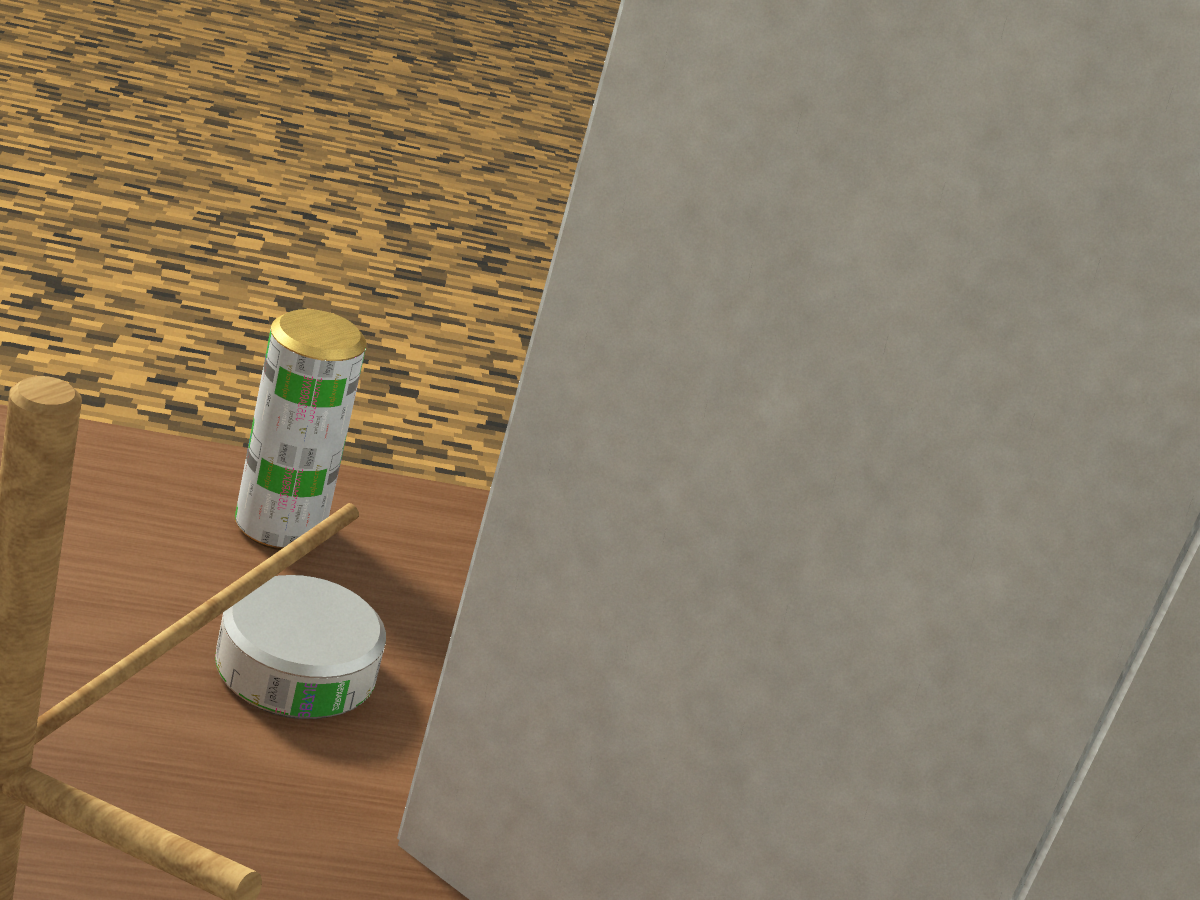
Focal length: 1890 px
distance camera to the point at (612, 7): 515.2 cm
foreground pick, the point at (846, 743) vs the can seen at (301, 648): the point at (846, 743)
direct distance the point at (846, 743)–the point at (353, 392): 42.2 cm
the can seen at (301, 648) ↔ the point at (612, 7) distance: 439.6 cm
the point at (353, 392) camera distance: 105.5 cm
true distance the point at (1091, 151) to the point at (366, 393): 243.7 cm
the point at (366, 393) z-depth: 299.3 cm
